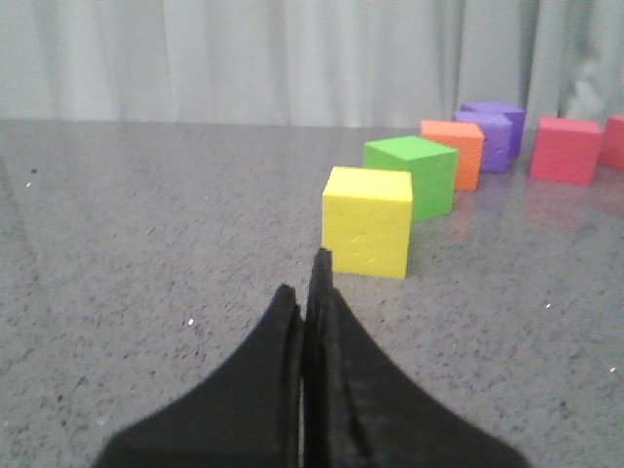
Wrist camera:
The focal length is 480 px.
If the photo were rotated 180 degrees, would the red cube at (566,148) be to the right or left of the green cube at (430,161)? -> left
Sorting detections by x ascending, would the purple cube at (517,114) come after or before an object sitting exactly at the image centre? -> after
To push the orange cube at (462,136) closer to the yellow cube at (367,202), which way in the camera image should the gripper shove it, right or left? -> left
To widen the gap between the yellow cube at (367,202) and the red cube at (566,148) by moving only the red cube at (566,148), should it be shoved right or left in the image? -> right
